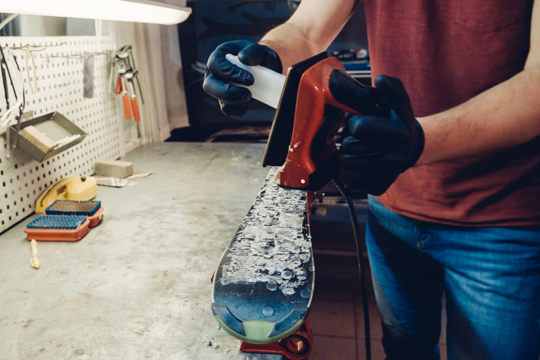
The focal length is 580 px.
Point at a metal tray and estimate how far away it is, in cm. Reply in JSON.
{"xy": [51, 131], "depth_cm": 121.0}
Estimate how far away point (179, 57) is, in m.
1.89
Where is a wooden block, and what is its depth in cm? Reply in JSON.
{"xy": [114, 168], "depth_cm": 137.4}
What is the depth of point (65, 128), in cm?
126.7
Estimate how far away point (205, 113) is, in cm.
192.0
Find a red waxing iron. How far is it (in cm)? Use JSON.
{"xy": [314, 120], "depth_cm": 74.4}
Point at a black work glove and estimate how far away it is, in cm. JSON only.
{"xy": [381, 143], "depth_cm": 68.9}
